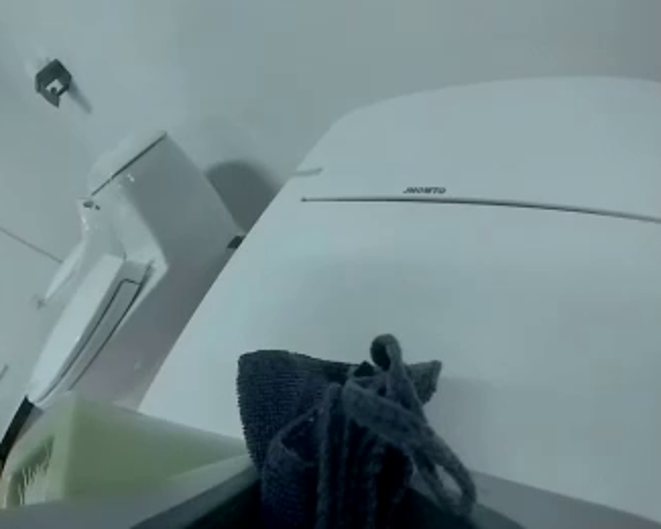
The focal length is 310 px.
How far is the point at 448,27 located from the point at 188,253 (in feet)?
2.22

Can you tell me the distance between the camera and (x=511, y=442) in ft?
0.34

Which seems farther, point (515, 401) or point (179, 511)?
point (515, 401)

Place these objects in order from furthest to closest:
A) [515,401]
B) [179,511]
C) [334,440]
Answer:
[515,401], [334,440], [179,511]

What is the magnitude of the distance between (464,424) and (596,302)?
8.8 cm

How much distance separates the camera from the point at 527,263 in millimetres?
153

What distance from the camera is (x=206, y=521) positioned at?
54mm

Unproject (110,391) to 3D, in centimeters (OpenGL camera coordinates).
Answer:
(-52.6, -29.0, -59.6)

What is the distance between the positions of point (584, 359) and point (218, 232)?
30.43 inches

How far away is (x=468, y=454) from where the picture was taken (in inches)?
4.30

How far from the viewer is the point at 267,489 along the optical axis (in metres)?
0.07

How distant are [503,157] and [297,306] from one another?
192mm

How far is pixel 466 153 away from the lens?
0.773 feet

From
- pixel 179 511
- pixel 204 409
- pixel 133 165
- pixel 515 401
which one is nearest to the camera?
pixel 179 511

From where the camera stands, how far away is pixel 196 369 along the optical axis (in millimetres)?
232

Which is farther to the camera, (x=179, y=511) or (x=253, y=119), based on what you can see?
(x=253, y=119)

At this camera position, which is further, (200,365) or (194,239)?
(194,239)

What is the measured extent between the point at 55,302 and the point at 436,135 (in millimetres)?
1825

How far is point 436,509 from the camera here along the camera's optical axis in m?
0.06

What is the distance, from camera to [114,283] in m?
0.60

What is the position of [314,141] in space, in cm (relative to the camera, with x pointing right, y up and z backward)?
(-3.5, 27.2, -65.9)

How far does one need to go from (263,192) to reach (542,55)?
0.77 metres

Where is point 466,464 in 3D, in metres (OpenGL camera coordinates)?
(0.059, -0.084, -0.107)
